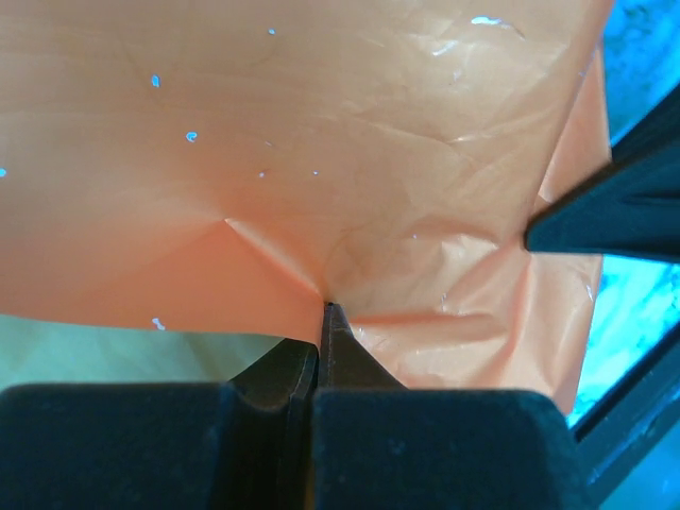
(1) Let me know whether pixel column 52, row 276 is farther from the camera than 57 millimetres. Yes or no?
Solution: Yes
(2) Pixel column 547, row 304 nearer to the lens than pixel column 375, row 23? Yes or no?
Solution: No
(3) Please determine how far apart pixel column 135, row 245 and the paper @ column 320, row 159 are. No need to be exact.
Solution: 62 millimetres
